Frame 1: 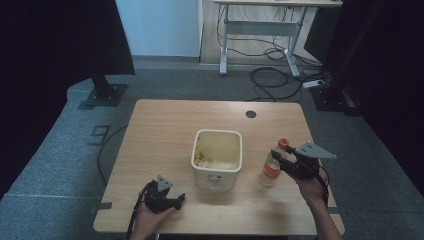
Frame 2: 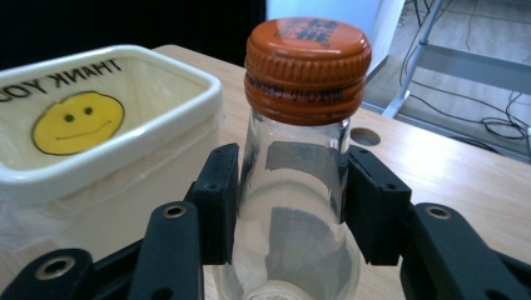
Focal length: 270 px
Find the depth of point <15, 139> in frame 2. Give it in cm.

24.4

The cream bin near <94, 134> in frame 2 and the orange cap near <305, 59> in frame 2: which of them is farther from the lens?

cream bin

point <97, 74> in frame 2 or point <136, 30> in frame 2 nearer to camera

point <97, 74> in frame 2

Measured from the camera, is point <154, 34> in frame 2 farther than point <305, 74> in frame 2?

yes

